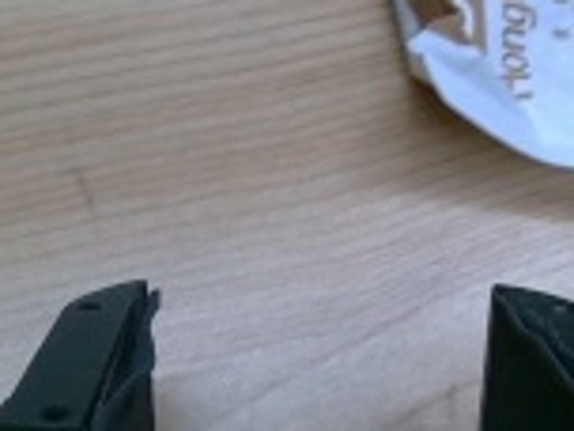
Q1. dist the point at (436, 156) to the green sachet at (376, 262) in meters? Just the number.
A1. Not visible.

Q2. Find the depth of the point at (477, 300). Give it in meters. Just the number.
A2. 0.131

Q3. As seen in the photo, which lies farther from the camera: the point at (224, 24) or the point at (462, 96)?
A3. point at (224, 24)

